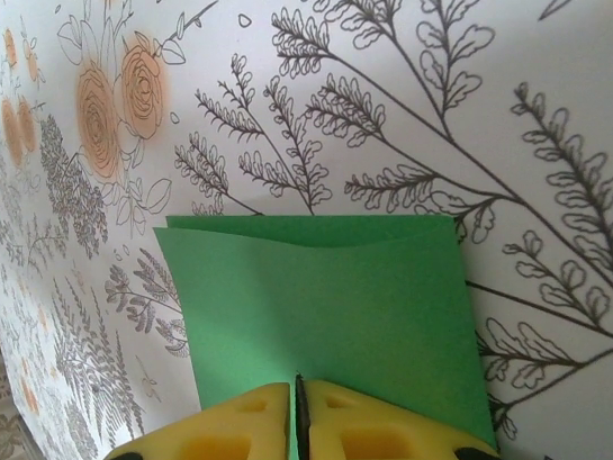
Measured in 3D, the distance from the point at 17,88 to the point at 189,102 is 181 mm.
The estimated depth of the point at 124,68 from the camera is 132 mm.
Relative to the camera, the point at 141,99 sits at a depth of 127 mm.
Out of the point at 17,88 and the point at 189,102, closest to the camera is the point at 189,102.
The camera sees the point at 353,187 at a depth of 77 mm.
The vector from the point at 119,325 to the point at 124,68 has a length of 107 mm.
